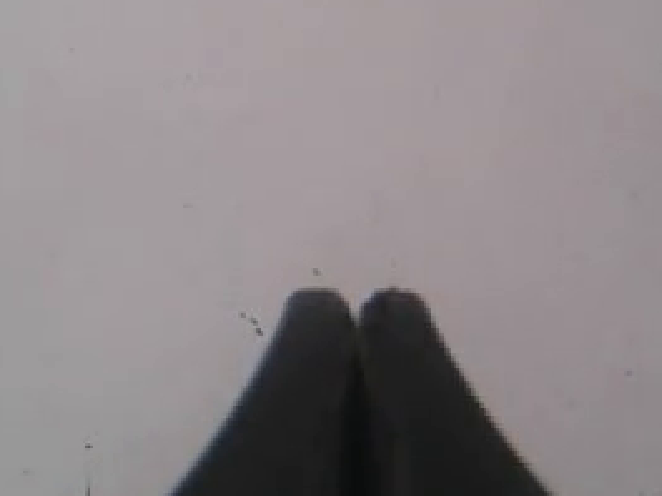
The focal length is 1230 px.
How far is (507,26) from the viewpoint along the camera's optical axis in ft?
1.637

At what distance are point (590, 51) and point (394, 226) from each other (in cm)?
15.8

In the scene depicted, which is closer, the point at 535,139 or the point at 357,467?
the point at 357,467

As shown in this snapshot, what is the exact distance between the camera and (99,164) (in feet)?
1.238

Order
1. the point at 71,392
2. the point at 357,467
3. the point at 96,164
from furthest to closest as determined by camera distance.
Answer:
the point at 96,164 → the point at 71,392 → the point at 357,467

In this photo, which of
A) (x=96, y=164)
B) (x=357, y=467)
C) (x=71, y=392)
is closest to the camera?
(x=357, y=467)

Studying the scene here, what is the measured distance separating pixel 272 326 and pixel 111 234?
0.054 m

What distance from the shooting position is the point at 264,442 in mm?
91

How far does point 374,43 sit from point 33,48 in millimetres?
129

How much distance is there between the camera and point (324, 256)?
37.7 centimetres

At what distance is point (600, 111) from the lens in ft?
1.555

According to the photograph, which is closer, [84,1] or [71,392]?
[71,392]

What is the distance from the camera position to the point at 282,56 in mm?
443

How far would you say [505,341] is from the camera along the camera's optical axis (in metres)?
0.374

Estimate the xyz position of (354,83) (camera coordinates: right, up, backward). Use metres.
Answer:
(0.009, 0.059, -0.442)

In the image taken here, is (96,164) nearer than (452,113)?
Yes

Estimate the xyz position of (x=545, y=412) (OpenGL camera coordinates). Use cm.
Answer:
(6.0, -4.5, -35.8)

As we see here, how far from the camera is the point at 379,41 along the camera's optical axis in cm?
46.6

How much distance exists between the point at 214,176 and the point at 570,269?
0.389 feet

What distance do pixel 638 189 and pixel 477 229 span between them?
0.249 feet

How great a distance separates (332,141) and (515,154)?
0.227 feet

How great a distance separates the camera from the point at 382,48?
0.464 metres

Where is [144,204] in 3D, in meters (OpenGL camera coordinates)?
(-0.056, 0.013, -0.371)
